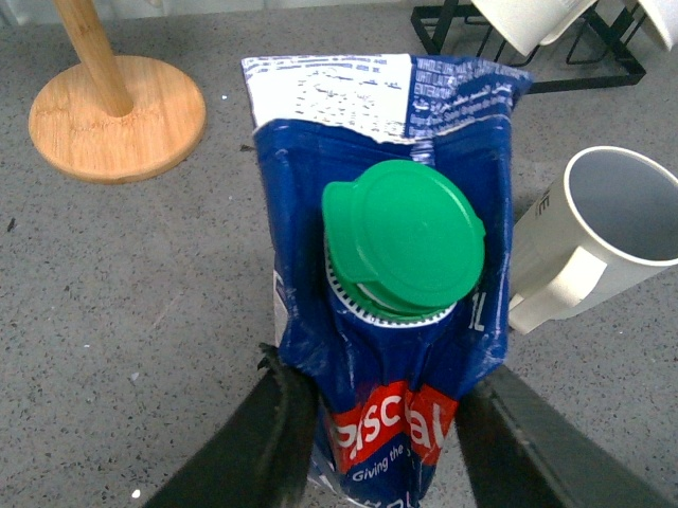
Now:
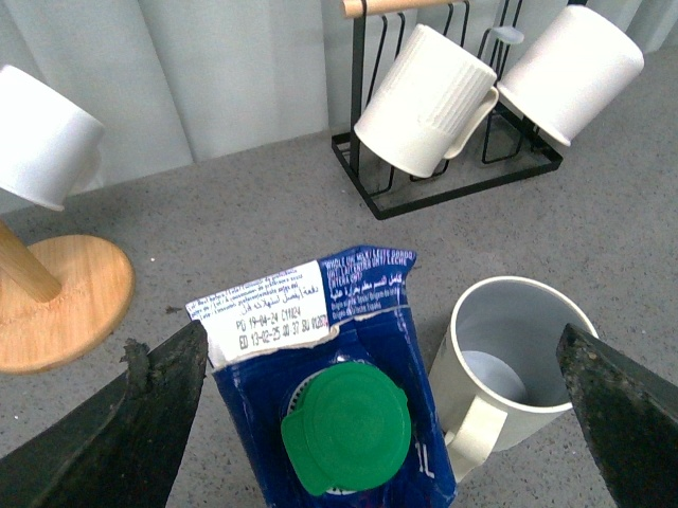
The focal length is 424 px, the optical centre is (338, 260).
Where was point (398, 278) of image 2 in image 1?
moved
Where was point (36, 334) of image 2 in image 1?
[111, 146]
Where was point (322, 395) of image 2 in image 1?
moved
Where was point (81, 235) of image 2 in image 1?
[150, 58]
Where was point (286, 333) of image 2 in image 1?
moved
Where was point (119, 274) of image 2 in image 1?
[193, 103]
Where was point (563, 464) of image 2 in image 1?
[610, 339]
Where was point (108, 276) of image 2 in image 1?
[182, 103]
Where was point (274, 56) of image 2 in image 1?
out of view
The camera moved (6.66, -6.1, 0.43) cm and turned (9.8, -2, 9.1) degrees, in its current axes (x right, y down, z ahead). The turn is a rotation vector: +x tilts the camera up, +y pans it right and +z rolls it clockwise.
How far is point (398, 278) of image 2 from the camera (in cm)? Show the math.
Same point in image 1: it moved, so can't triangulate
Estimated depth: about 11.5 cm
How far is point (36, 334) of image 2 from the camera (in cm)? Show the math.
Same point in image 1: (111, 146)
Lens distortion: small
Without the rotation = (111, 146) rotated by (-9.8, 2, -9.1) degrees = (126, 256)
Parallax in x = 126 - 36 = 90 px
Pixels from centre = 126 - 338 = -212 px
Depth = (focal length * move right - pixels from centre * move ahead) / parallax = (424 * 6.66 - (-212) * 0.43) / 90 = (2823.84 - (-91.16)) / 90 = 2915 / 90 = 32.4 cm
